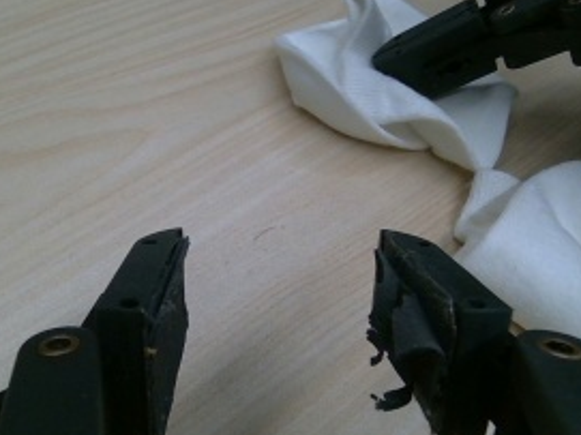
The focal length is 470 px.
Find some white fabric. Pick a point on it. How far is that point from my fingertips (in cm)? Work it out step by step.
Where the fingertips would meet: at (282, 275), depth ≈ 11.4 cm
White fabric: at (363, 103), depth ≈ 16.7 cm
Forward = object depth - fingertip depth = 16.7 - 11.4 = 5.3 cm
Right of the fingertips ≈ 3.4 cm
Down from the fingertips ≈ -5.8 cm
Distance = sqrt(forward^2 + right^2 + down^2) = sqrt(5.3^2 + 3.4^2 + (-5.8)^2) = 8.6 cm
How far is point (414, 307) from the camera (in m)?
0.083
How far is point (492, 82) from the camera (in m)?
0.186
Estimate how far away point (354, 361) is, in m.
0.132
